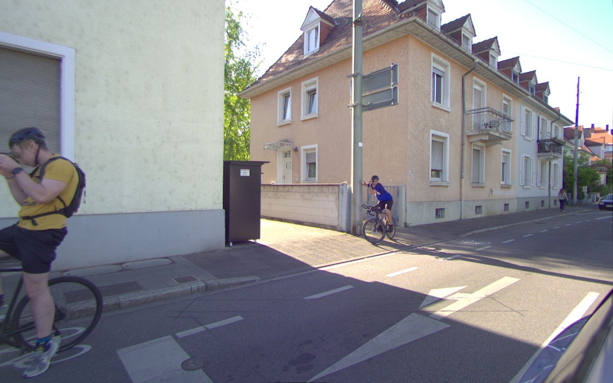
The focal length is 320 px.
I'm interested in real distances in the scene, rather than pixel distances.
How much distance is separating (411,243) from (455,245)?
1.14m

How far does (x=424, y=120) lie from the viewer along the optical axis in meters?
12.8

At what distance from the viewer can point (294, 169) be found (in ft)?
57.2

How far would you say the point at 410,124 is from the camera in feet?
40.1

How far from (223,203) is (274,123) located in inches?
487

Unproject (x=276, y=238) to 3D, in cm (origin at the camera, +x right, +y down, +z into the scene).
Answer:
(-68, 130, 841)

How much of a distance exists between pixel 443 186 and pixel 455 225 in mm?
2147

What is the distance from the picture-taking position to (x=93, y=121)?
18.4 feet

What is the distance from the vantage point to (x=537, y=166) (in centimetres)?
2282

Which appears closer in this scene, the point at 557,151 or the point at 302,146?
the point at 302,146

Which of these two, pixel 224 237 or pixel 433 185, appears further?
pixel 433 185

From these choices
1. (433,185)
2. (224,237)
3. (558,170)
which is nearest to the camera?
(224,237)

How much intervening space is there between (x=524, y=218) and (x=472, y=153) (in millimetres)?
3967

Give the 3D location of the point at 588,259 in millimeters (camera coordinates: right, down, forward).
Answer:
(6330, 1519, 7009)

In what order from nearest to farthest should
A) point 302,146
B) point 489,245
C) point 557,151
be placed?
point 489,245
point 302,146
point 557,151

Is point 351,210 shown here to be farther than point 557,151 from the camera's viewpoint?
No

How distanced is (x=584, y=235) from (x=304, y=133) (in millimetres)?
11988

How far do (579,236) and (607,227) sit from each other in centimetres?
437

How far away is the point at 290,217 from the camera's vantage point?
477 inches

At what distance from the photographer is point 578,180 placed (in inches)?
1213

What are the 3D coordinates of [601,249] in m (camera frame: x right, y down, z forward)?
(7.78, 1.53, 8.23)

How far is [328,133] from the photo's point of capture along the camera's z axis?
1536 centimetres

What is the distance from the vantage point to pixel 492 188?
689 inches
